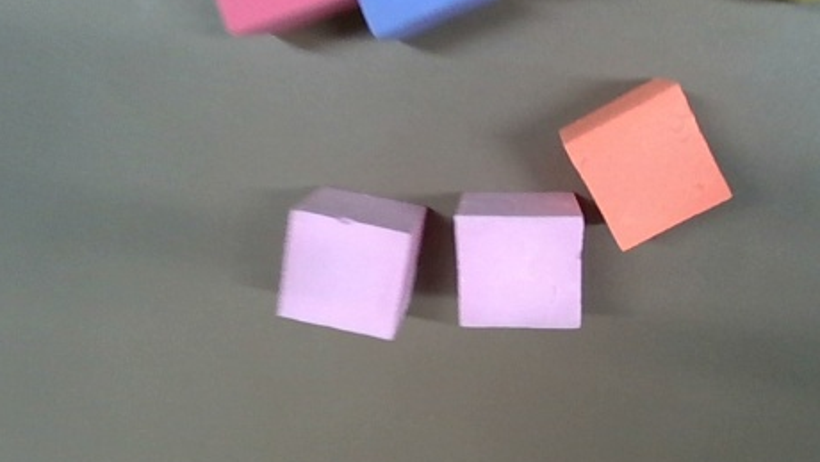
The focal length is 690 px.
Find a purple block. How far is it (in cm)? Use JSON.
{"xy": [519, 239], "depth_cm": 34.6}
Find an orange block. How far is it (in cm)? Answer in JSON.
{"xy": [642, 157], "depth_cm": 33.0}
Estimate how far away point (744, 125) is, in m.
0.380
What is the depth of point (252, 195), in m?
0.407
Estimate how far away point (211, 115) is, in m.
0.394
